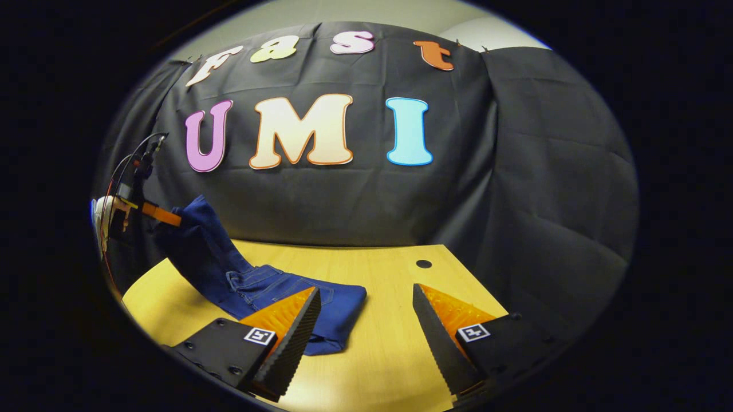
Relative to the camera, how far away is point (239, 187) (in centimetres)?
57.4

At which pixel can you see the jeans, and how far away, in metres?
[269, 291], 0.351 metres

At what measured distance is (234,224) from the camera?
0.639m

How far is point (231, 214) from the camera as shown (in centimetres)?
61.6

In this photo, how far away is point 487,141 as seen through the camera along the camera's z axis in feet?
2.062

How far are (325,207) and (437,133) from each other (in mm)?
521

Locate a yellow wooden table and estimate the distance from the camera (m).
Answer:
(395, 343), 0.273 m

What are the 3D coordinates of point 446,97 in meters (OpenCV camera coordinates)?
(0.320, -0.520, 0.561)

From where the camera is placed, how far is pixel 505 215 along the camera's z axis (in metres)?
0.651

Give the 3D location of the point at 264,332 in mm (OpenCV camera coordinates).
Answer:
(-53, 72, 63)

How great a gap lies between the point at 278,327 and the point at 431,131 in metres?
0.718

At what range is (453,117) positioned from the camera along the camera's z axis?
58.2 cm

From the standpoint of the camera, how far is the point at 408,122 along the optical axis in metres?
0.579

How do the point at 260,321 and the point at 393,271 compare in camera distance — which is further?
the point at 393,271

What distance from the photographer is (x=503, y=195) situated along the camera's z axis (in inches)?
25.76

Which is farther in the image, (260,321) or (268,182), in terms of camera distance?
(268,182)

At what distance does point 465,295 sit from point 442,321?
0.434m

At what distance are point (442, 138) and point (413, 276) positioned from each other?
56.3 centimetres
